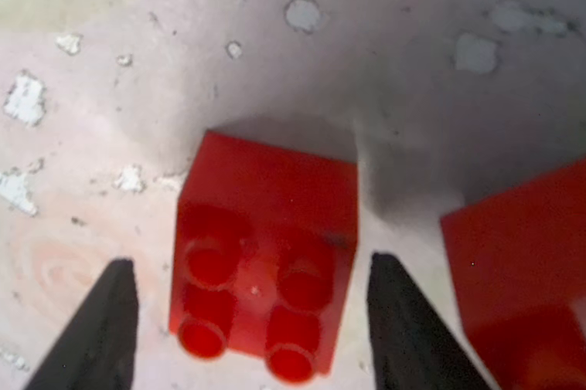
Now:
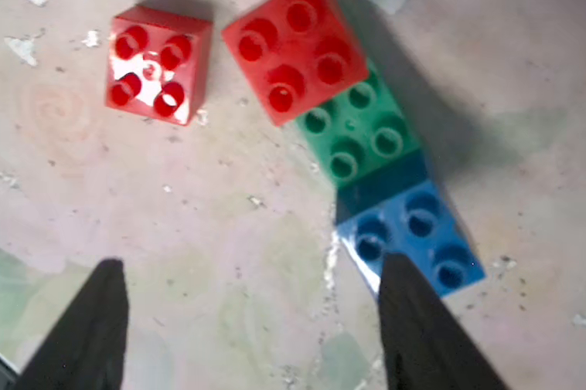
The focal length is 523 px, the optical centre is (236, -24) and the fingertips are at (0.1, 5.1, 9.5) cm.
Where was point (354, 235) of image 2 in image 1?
out of view
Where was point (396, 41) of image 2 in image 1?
out of view
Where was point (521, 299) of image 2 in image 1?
out of view
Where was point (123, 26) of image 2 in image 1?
[200, 208]
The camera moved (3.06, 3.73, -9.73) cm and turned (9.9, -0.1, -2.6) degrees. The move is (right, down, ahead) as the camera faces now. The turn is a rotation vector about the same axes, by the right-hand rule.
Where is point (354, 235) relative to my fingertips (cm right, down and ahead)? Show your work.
Match in image 1: out of view, so can't triangulate
Depth by eye ≈ 15.3 cm
Right of the camera ≈ 3.4 cm
Down from the camera ≈ 7.0 cm
From the fingertips = (right, down, depth) - fingertips = (3.4, 7.0, 15.3) - (0.1, 5.1, 9.5) = (3.3, 1.9, 5.8) cm
Would the fingertips close on that exact spot? no
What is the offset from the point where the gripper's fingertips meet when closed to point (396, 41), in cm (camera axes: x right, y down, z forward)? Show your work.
Match in image 1: out of view, so can't triangulate
Depth by eye ≈ 18.1 cm
Right of the camera ≈ 5.5 cm
Down from the camera ≈ 2.1 cm
From the fingertips = (right, down, depth) - fingertips = (5.5, 2.1, 18.1) - (0.1, 5.1, 9.5) = (5.4, -3.0, 8.6) cm
Would the fingertips close on that exact spot? no
